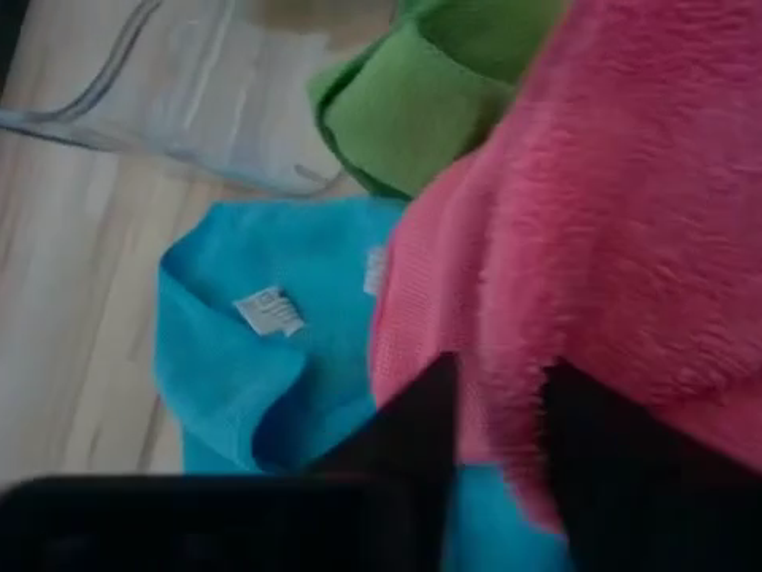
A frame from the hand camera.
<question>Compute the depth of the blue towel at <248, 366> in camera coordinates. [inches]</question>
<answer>8 in</answer>
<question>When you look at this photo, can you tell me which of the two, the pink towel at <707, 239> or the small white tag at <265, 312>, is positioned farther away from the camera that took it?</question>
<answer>the small white tag</answer>
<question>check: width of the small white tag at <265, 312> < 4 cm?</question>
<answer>yep</answer>
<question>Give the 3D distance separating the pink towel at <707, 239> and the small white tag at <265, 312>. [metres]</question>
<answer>0.17 m</answer>
